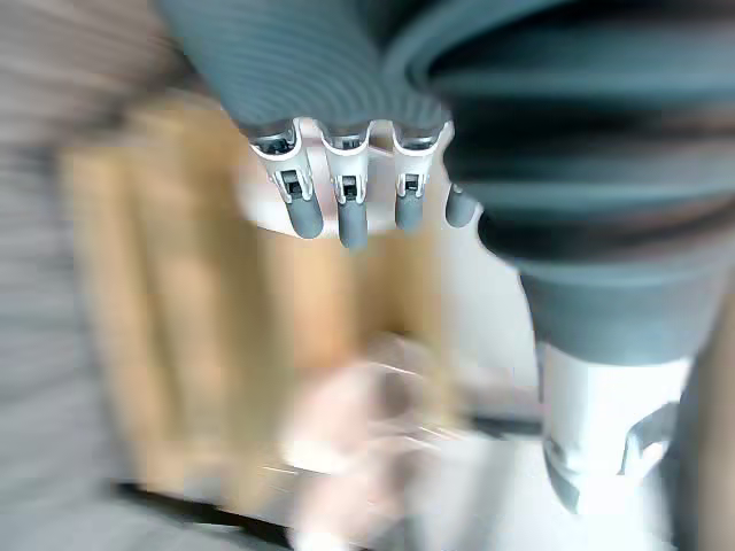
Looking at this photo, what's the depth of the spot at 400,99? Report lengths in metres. 0.072 m.
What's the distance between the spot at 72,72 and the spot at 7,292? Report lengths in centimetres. roughly 35.2 cm
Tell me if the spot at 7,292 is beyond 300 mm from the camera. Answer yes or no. Yes.
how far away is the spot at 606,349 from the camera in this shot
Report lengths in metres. Roughly 0.053 m.
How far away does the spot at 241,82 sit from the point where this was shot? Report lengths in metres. The camera is 0.072 m from the spot at 241,82.
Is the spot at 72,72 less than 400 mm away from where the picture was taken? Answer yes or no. No.
